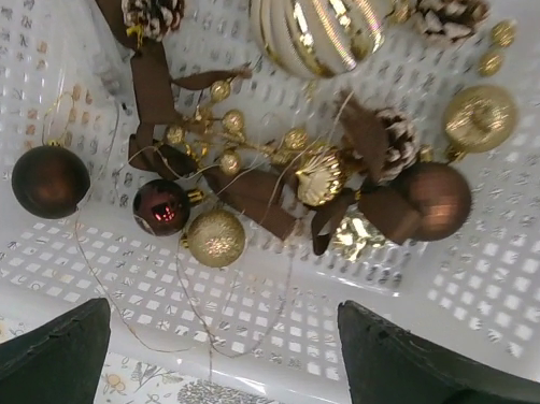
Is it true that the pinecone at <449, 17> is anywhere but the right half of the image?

no

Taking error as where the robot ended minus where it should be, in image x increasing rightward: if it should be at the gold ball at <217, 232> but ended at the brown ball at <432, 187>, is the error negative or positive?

positive

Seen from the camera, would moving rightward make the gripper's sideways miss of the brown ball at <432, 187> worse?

no

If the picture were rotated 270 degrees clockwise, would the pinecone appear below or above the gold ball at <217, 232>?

above

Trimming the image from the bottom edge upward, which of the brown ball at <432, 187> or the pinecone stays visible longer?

the pinecone

